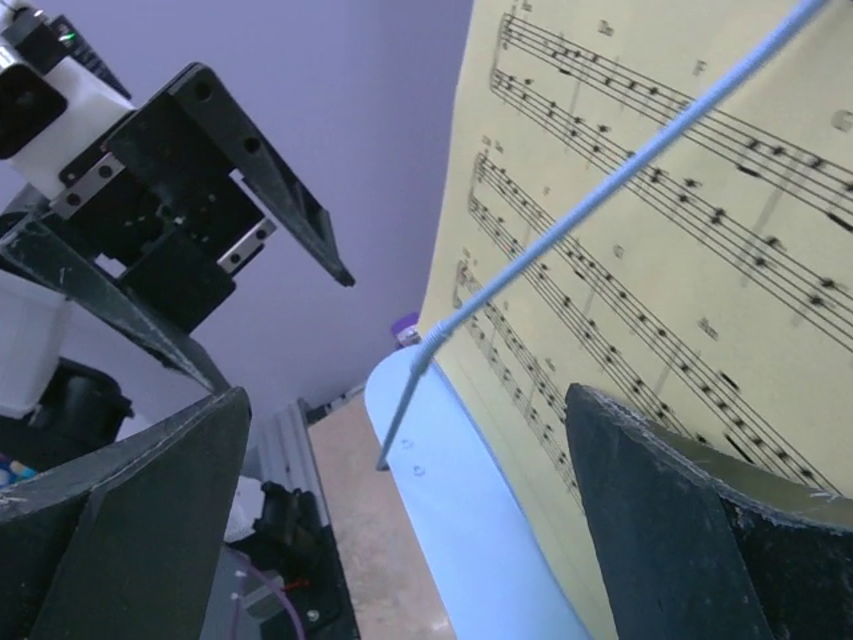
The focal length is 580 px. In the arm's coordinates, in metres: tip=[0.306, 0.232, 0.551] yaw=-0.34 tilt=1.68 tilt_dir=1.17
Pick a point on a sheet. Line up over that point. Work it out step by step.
Sheet: at (745, 299)
Where the gripper would land: (488, 545)
Offset right in the picture ≈ 0.079 m
Offset up in the picture ≈ -0.017 m, ignoring height (the point only appears above the landing spot because of the viewpoint)
Picture right, in the arm's axes = (cos(yaw), sin(yaw)) = (cos(-0.34), sin(-0.34)) = (0.943, -0.333)
Picture up, in the arm's axes = (-sin(yaw), cos(yaw)) = (0.333, 0.943)
Move = offset right × picture right + offset up × picture up = 0.079 × (0.943, -0.333) + (-0.017) × (0.333, 0.943) = (0.069, -0.042) m
Goal = tip + move = (0.306, 0.232) + (0.069, -0.042) = (0.375, 0.190) m
Distance to move = √(0.069² + (-0.042)²) = 0.081 m
Lined up to begin with (within 0.02 m)? 0.081 ≥ 0.02, so no
